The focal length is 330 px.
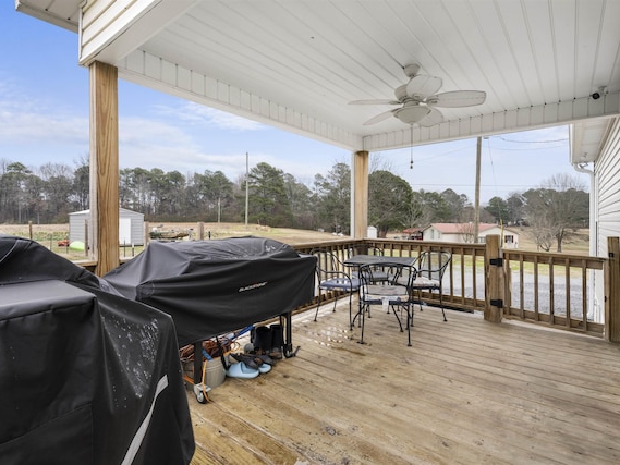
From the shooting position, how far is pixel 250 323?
8.17 feet

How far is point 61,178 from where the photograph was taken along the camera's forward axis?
2756 millimetres

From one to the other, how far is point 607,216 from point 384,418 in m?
5.11

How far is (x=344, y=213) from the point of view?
6578 millimetres

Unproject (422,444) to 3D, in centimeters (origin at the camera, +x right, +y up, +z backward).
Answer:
(67, -126, -193)

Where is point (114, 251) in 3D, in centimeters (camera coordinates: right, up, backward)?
(-164, -16, -281)

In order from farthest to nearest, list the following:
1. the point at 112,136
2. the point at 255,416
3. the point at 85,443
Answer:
1. the point at 112,136
2. the point at 255,416
3. the point at 85,443

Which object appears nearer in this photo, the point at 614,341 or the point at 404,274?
the point at 614,341

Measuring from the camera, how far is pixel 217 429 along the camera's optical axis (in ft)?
6.90

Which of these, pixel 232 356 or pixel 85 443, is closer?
pixel 85 443

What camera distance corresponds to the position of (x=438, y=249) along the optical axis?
16.5 ft

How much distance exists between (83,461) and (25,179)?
2723 millimetres

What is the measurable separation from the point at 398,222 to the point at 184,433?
729 centimetres

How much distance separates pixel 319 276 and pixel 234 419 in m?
2.20

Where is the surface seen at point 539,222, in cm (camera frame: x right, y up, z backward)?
(528, 23, -742)

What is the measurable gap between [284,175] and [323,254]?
4.41 feet

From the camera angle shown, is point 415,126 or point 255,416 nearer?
point 255,416

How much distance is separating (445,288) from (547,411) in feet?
10.3

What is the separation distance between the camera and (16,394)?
587 millimetres

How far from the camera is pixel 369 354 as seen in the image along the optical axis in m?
3.23

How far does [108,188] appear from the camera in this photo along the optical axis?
9.04 ft

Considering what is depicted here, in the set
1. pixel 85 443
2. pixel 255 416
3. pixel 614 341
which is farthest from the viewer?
pixel 614 341

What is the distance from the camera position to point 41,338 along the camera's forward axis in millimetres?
648
